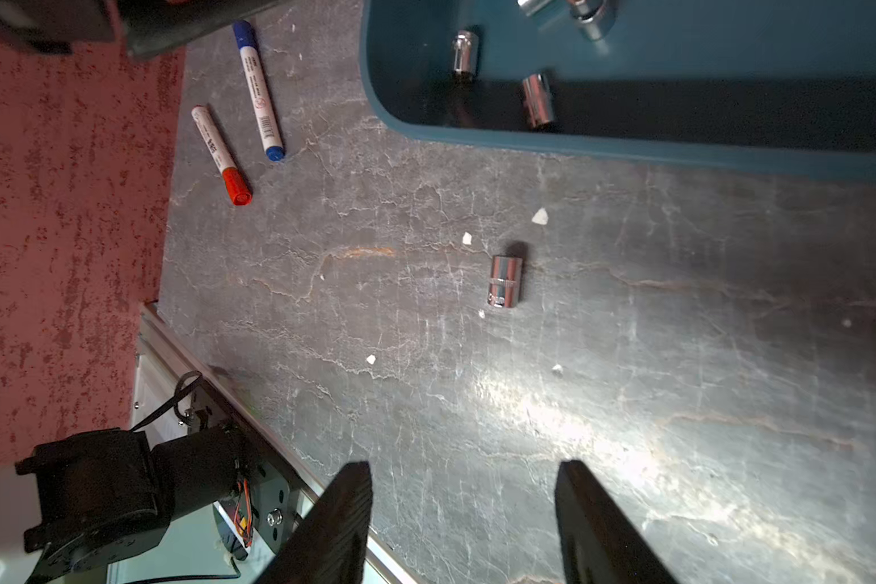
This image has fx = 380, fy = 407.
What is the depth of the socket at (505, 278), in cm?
19.4
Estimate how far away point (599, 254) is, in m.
0.190
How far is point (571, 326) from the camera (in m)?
0.198
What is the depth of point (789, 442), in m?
0.149
